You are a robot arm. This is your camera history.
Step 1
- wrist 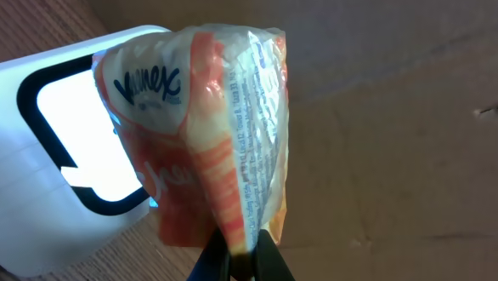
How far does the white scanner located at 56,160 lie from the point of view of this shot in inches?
about 4.6in

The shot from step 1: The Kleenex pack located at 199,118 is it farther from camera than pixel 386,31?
no

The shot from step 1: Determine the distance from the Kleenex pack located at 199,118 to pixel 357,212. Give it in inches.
about 8.2in

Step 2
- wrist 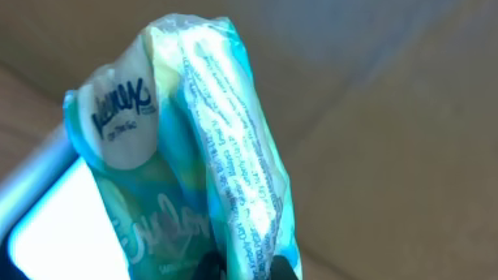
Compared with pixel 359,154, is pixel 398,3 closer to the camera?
yes

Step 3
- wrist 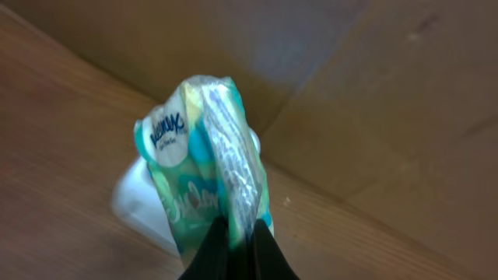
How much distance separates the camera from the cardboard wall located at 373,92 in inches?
about 9.0in

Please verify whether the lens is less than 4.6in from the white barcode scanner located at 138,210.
no

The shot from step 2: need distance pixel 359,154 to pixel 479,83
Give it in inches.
about 2.7in

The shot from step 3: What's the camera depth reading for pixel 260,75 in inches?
about 10.3in

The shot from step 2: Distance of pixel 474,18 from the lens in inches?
about 6.8in

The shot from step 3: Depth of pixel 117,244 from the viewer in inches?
about 9.2in

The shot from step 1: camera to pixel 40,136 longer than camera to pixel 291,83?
no

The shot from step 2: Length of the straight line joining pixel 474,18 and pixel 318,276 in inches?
about 6.9in

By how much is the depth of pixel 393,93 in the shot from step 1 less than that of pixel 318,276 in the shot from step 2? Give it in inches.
3.5in

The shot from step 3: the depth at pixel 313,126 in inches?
about 11.0in

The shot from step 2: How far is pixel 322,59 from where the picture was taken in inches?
about 8.0in

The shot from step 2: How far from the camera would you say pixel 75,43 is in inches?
about 9.5in

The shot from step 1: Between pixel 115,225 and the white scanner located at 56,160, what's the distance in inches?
about 1.7in

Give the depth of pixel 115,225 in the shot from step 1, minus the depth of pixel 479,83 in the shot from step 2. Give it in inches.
-2.0in

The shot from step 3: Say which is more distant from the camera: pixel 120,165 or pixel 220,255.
pixel 120,165

